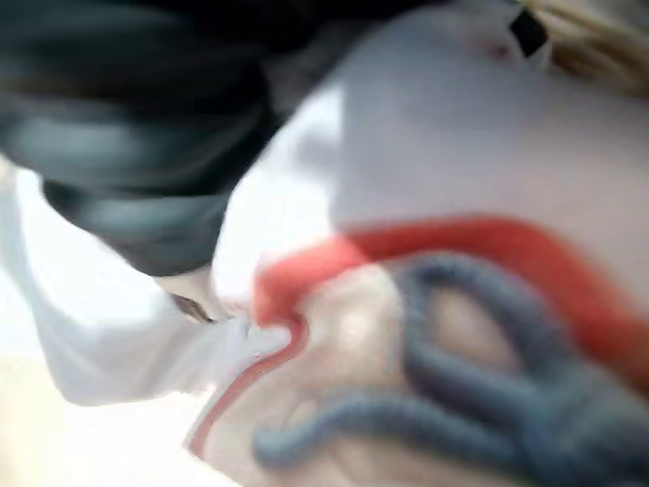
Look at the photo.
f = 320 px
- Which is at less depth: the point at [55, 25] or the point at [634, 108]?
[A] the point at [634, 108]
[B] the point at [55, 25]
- B
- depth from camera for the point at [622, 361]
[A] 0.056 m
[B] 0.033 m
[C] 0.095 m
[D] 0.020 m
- A
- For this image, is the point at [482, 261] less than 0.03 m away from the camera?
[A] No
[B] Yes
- A
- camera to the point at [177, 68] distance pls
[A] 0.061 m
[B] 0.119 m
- A
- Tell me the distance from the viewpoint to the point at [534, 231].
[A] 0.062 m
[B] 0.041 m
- A
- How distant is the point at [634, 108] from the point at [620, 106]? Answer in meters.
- 0.005 m
